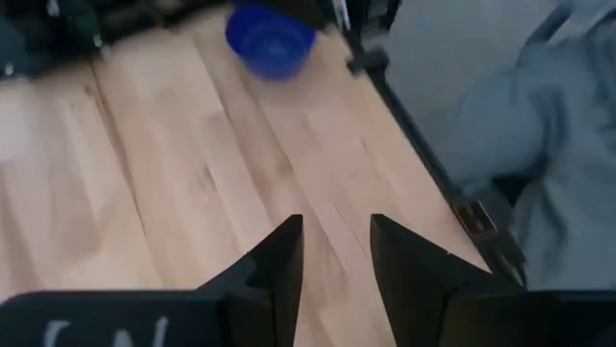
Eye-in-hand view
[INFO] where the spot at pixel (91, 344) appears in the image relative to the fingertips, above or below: below
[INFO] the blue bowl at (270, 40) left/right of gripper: left
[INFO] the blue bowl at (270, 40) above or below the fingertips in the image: above
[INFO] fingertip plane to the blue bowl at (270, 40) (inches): 14.4
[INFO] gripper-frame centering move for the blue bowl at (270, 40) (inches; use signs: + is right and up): (-2.6, 3.4)
